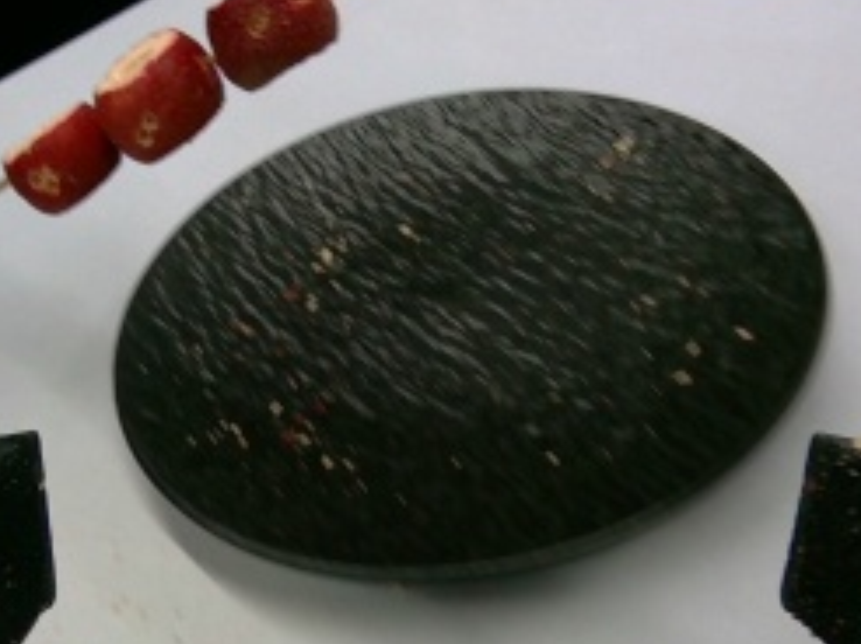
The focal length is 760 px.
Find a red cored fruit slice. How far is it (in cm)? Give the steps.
Position in the image: (159, 96)
Opposite edges: (113, 141), (205, 50)
Apparent size = √((205 - 113)² + (141 - 50)²) = 129 px
Real size ≈ 3.0 cm
Distance = focal length · real size / apparent size = 760 · 3.0 / 129 = 17.7 cm
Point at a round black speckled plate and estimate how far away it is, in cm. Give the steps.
Position in the image: (474, 327)
Opposite edges: (120, 336), (817, 336)
Apparent size = 817 - 120 = 697 px
Real size ≈ 19.9 cm
Distance = focal length · real size / apparent size = 760 · 19.9 / 697 = 21.7 cm
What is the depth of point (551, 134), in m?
0.275
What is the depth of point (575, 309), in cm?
22.5
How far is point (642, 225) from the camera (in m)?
0.236
